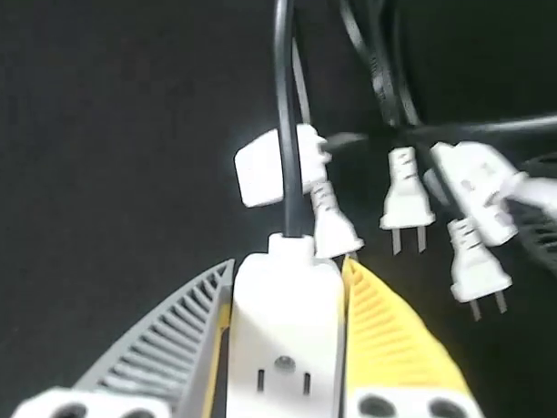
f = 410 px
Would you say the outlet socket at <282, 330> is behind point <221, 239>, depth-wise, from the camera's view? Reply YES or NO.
NO
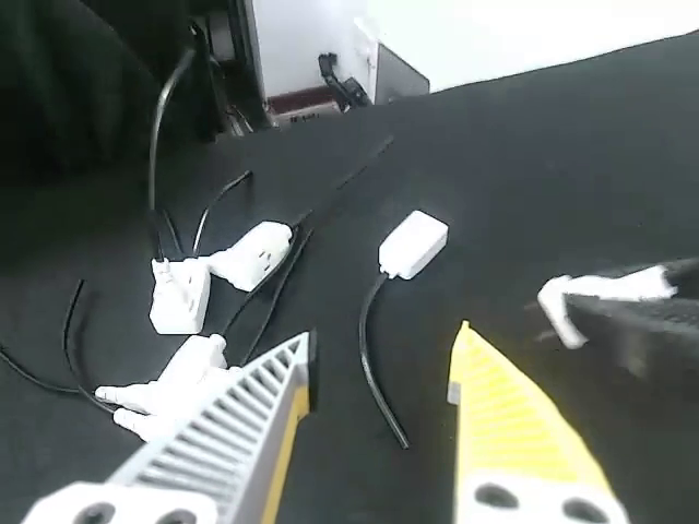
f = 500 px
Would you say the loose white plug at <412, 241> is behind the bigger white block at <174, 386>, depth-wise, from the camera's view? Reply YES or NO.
YES
